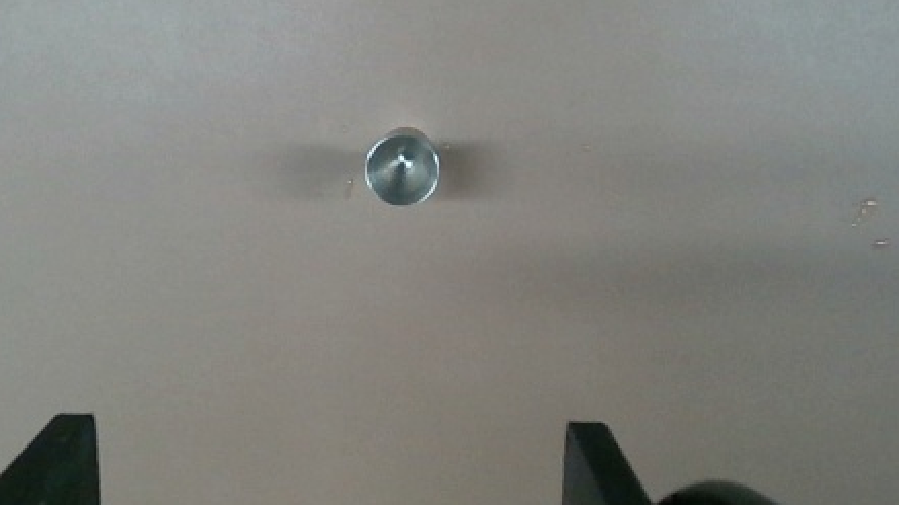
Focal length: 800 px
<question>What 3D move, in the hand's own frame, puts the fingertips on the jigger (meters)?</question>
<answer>Right by 0.023m, up by 0.022m and forward by 0.391m</answer>
